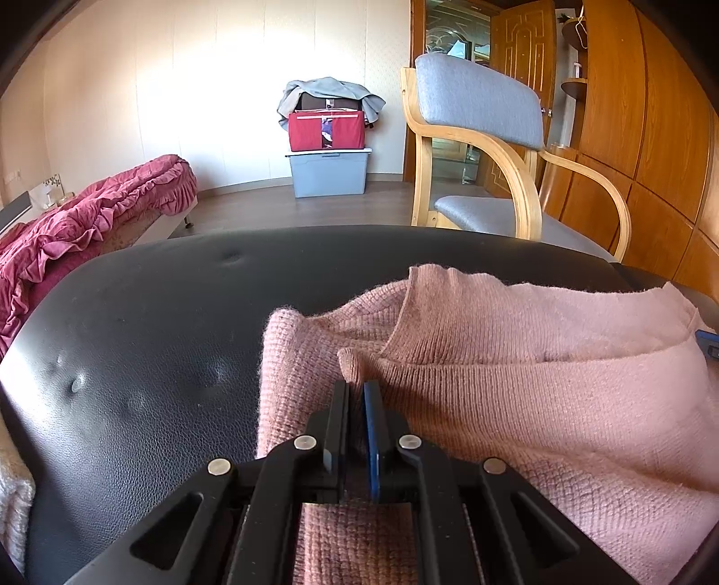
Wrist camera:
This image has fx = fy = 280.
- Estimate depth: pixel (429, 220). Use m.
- Roughly 0.715 meters.
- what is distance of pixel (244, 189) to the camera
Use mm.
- 2038 millimeters from the camera.
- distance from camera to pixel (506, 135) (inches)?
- 22.8 inches from the camera.
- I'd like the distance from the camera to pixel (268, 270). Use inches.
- Estimated at 9.0 inches.
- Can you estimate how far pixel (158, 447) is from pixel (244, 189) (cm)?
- 237.7 centimeters
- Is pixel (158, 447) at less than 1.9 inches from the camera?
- nope
